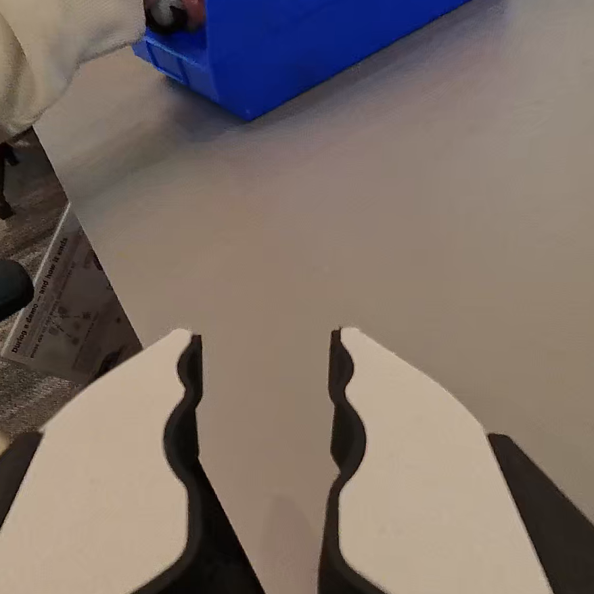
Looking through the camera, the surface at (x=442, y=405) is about 10.0 cm away.
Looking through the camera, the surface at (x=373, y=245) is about 29.8 cm away.
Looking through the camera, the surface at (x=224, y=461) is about 21.6 cm away.
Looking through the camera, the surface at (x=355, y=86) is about 44.7 cm away.
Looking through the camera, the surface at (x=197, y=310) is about 29.4 cm away.
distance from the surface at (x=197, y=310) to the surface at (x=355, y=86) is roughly 24.4 cm
